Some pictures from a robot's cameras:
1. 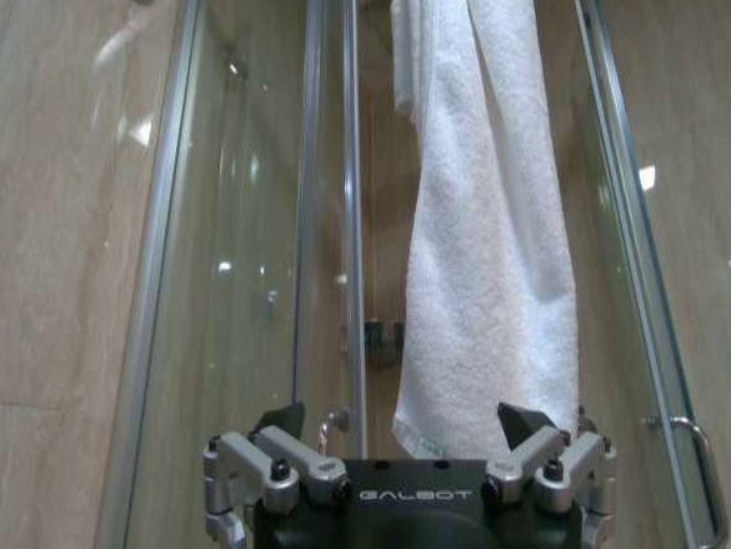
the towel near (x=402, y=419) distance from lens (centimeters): 41.8
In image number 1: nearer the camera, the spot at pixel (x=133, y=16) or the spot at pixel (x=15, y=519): spot at pixel (x=15, y=519)
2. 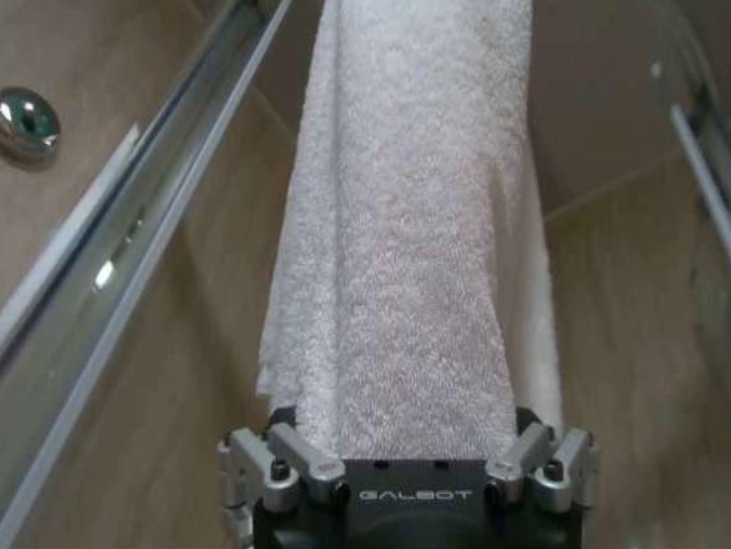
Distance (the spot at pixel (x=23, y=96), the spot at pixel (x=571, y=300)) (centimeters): 113.7
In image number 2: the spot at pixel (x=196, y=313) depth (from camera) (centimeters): 82.3
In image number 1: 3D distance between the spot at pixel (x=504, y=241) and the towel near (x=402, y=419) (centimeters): 18.6
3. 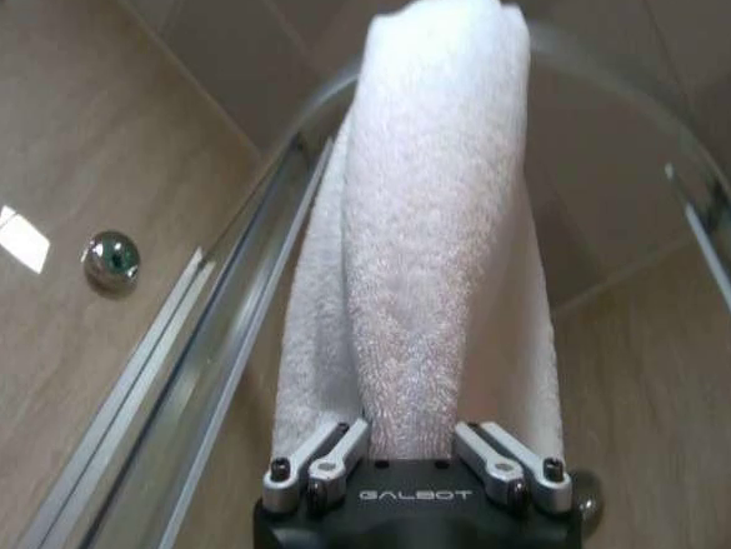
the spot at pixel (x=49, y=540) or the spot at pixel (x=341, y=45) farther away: spot at pixel (x=341, y=45)
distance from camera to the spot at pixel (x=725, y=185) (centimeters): 55.4
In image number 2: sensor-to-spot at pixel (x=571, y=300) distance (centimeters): 99.2
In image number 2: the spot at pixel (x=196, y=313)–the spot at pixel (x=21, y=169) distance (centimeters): 31.9
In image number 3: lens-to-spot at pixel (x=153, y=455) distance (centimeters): 35.2
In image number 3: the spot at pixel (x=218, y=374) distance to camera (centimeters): 38.8
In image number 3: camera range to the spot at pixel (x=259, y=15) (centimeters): 98.8
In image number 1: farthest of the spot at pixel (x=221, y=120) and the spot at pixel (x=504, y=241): spot at pixel (x=221, y=120)
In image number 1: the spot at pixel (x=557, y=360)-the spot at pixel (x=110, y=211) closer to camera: spot at pixel (x=557, y=360)
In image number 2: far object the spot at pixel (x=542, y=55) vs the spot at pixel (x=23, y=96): spot at pixel (x=542, y=55)
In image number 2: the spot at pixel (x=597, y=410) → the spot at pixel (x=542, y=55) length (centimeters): 60.0
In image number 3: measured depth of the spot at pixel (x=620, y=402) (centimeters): 93.9
